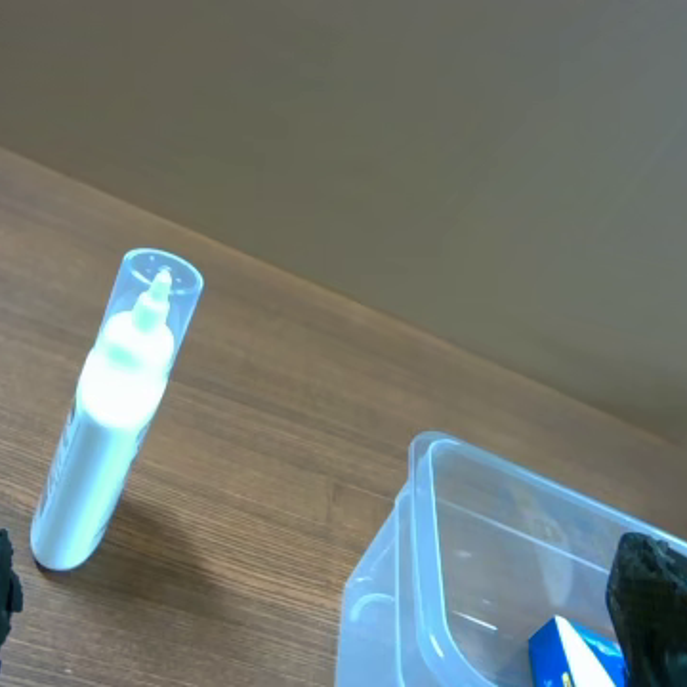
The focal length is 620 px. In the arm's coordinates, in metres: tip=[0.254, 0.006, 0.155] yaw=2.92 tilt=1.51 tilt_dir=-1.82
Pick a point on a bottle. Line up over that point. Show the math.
Bottle: at (159, 283)
Going straight down, the gripper lands: below the picture
Error right in the picture ≈ -0.044 m
Error up in the picture ≈ 0.138 m
Picture right, in the arm's axes = (cos(yaw), sin(yaw)) = (cos(2.92), sin(2.92)) = (-0.976, 0.220)
Picture up, in the arm's axes = (-sin(yaw), cos(yaw)) = (-0.220, -0.976)
Move = error right × picture right + error up × picture up = -0.044 × (-0.976, 0.220) + 0.138 × (-0.220, -0.976) = (0.013, -0.144) m
Target = tip + move = (0.254, 0.006) + (0.013, -0.144) = (0.267, -0.138) m
Length of the move = √(0.013² + (-0.144)²) = 0.145 m
Already lined up (within 0.02 m)? 0.145 ≥ 0.02, so no
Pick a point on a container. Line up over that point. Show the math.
Container: at (487, 562)
Going straight down, the gripper lands: below the picture
Error right in the picture ≈ 0.152 m
Error up in the picture ≈ 0.151 m
Picture right, in the arm's axes = (cos(yaw), sin(yaw)) = (cos(2.92), sin(2.92)) = (-0.976, 0.220)
Picture up, in the arm's axes = (-sin(yaw), cos(yaw)) = (-0.220, -0.976)
Move = error right × picture right + error up × picture up = 0.152 × (-0.976, 0.220) + 0.151 × (-0.220, -0.976) = (-0.182, -0.114) m
Target = tip + move = (0.254, 0.006) + (-0.182, -0.114) = (0.072, -0.108) m
Length of the move = √((-0.182)² + (-0.114)²) = 0.215 m
Already lined up (within 0.02 m)? 0.215 ≥ 0.02, so no
